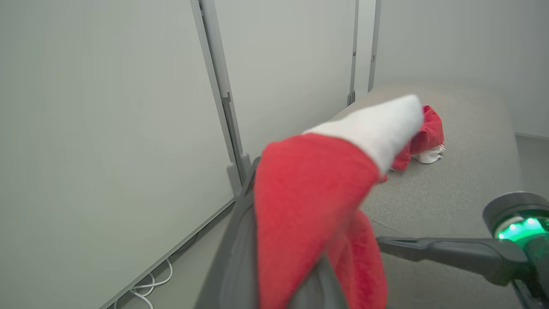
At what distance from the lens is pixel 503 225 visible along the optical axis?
13.9 cm

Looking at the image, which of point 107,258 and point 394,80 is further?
point 394,80

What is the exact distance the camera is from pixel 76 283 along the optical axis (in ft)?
1.615

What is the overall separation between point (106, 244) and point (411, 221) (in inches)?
28.38

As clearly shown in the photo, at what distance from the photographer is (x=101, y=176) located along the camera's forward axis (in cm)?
49.0

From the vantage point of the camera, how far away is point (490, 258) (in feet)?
0.361

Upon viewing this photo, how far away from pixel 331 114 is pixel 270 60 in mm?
681

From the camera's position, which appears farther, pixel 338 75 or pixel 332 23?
pixel 338 75

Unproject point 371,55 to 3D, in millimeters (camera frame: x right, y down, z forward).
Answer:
(619, -597, 1316)

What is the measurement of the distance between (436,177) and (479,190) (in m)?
0.075

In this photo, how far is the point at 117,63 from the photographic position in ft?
1.522

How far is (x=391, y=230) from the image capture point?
0.376 m

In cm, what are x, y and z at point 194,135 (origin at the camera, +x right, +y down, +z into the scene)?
(-25.7, -4.1, 66.2)

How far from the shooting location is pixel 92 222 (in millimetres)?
496

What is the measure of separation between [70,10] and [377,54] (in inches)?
56.03

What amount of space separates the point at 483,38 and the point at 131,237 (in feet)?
5.344

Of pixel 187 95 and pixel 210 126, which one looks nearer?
pixel 187 95

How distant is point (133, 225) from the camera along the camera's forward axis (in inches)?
22.76

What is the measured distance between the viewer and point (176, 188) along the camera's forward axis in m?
0.657

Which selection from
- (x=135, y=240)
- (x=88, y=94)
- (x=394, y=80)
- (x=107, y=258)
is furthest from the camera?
(x=394, y=80)

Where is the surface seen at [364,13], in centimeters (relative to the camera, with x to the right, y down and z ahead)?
(53.3, -80.5, 121.2)

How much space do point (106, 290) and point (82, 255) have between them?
0.145 meters

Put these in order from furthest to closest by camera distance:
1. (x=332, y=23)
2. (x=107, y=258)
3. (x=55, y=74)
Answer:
1. (x=332, y=23)
2. (x=107, y=258)
3. (x=55, y=74)
